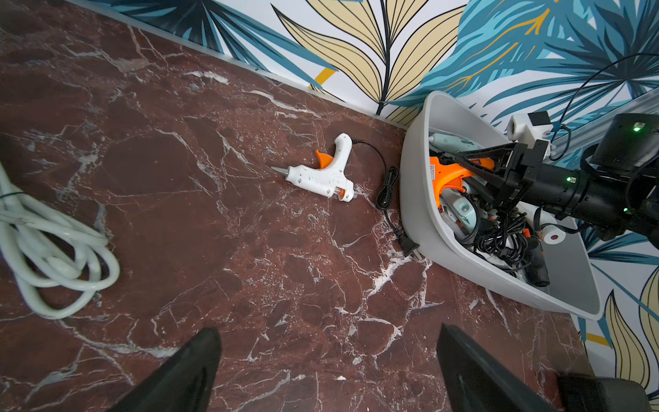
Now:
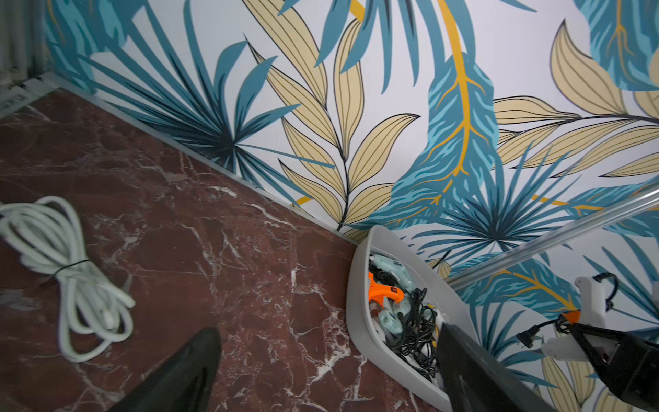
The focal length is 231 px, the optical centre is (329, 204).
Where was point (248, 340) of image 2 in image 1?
[281, 261]
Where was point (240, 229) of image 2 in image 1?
[243, 127]
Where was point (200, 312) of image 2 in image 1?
[210, 237]
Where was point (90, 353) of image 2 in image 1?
[70, 307]
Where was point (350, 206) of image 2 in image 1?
[393, 69]
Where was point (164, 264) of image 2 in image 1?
[146, 186]
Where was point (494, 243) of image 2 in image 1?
[622, 86]
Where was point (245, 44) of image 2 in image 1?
out of view
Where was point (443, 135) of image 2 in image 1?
out of view
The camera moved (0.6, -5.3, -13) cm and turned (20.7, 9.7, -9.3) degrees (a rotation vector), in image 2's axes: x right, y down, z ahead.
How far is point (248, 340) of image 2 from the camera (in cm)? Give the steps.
Match in image 1: (281, 261)
Lens distortion: small, but non-square pixels can throw off triangulation
Depth by eye ≈ 36.0 cm
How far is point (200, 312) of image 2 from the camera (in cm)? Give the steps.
Match in image 1: (210, 237)
Lens distortion: small, but non-square pixels can throw off triangulation
Depth by eye ≈ 33.7 cm
